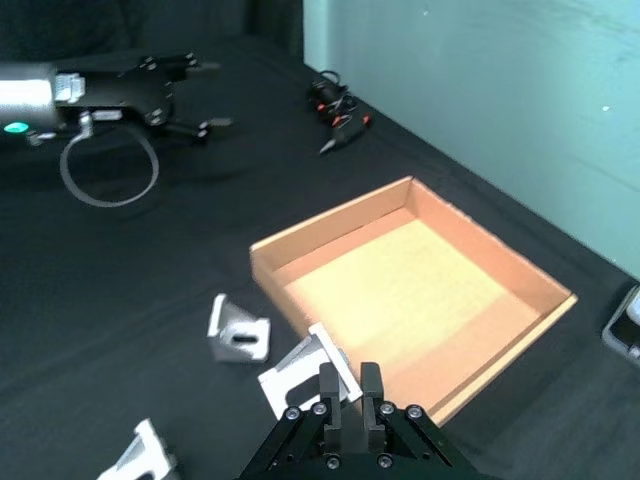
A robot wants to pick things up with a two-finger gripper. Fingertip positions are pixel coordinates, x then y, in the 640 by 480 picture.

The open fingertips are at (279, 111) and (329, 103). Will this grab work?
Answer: No

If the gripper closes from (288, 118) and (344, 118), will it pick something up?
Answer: No

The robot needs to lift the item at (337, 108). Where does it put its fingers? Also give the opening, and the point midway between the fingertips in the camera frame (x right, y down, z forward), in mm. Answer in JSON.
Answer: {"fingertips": [[311, 113], [367, 113]], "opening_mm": 83, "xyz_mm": [30, -184, 569]}

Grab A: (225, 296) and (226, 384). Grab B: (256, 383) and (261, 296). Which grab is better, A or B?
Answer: A

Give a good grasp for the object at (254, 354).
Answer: [[222, 384], [242, 295]]

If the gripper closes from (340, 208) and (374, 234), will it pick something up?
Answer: Yes

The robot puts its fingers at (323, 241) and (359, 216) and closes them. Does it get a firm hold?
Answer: No

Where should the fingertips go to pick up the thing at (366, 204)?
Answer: [[468, 349], [519, 401]]

